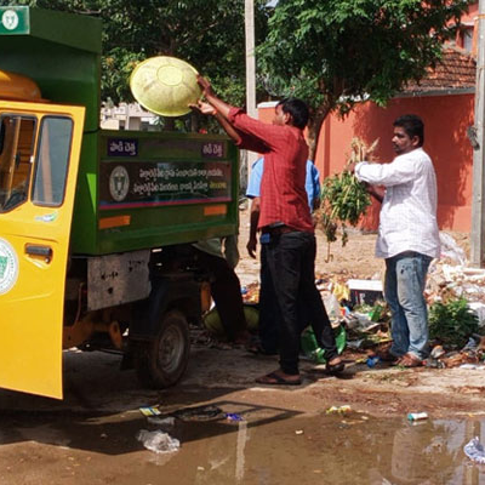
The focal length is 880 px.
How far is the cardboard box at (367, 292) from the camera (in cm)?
872.7
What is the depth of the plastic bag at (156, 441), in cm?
530.9
